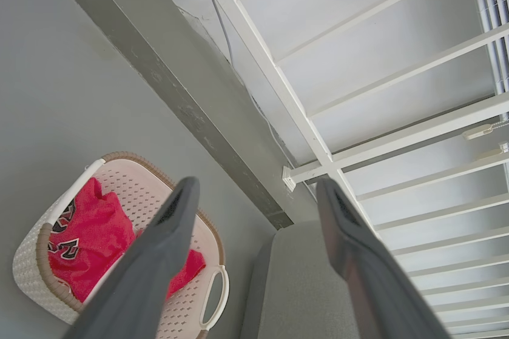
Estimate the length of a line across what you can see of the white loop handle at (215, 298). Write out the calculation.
Real span ≈ 10.3 cm
Edges: (207, 330), (225, 266)
Span in the image = √((225 - 207)² + (330 - 266)²) = 66 px
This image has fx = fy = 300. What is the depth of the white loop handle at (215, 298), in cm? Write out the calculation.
Depth = focal length · real span / span in the image = 300 · 10.3 / 66 = 46.8 cm
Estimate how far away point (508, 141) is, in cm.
86.3
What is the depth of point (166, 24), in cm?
75.2
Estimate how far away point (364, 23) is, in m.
0.898
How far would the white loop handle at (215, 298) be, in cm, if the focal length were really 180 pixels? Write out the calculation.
Depth = focal length · real span / span in the image = 180 · 10.3 / 66 = 28.1 cm
